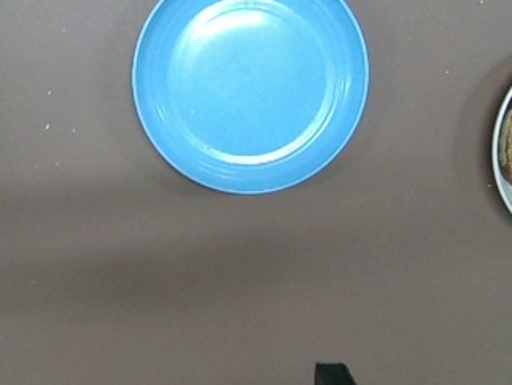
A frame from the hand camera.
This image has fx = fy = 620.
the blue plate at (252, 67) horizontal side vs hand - Right
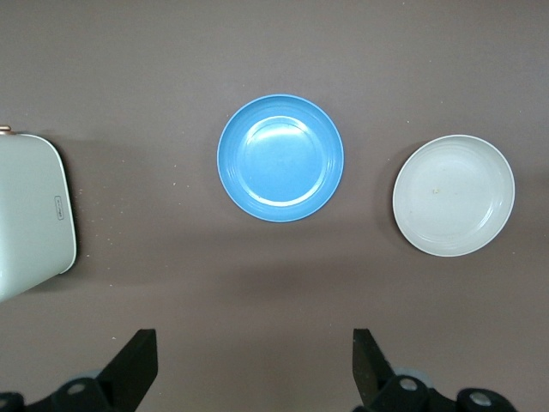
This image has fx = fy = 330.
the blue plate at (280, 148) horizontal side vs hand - Right
